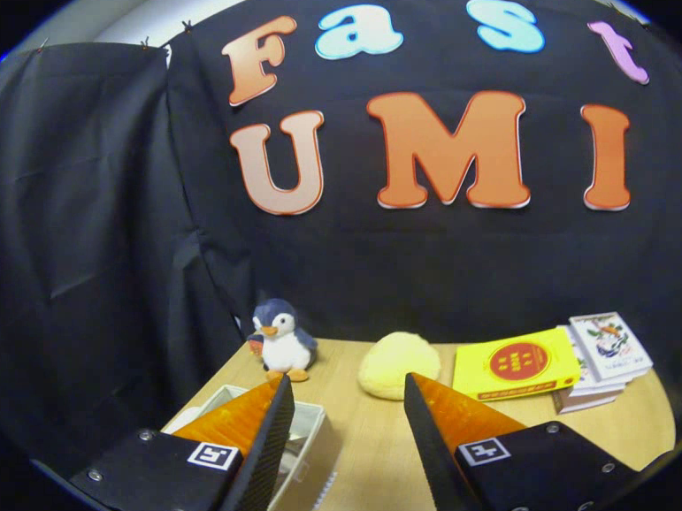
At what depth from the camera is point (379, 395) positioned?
0.534 m

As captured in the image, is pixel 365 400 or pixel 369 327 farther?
pixel 369 327

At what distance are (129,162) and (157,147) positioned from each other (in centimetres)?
12.9

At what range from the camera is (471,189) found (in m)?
0.608

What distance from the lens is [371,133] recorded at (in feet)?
2.109

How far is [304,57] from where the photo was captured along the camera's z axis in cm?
60.8

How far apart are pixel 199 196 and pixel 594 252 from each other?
1266mm

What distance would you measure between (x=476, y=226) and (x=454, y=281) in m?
0.176

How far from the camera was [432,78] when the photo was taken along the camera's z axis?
1.728 feet

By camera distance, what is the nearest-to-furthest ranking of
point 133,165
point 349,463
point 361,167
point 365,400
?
point 349,463 < point 365,400 < point 361,167 < point 133,165

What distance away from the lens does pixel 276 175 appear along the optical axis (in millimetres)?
797

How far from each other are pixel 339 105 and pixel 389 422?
84.1 cm

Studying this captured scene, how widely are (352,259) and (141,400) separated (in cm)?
99.1

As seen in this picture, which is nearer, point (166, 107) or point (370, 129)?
point (370, 129)

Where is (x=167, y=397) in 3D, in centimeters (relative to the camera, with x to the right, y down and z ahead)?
(-70.1, 64.4, 87.5)

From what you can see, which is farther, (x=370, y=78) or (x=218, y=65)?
(x=218, y=65)

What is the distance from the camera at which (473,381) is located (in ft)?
1.667

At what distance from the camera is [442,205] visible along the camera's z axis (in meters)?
0.652

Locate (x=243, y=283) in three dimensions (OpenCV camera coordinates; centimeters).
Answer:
(-37.2, 12.1, 106.2)

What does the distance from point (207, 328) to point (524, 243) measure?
114.5 cm

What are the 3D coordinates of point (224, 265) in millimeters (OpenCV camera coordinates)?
(-442, 43, 1038)

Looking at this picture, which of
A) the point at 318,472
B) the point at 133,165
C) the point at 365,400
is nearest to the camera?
the point at 318,472

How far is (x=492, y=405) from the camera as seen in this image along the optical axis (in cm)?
46.6
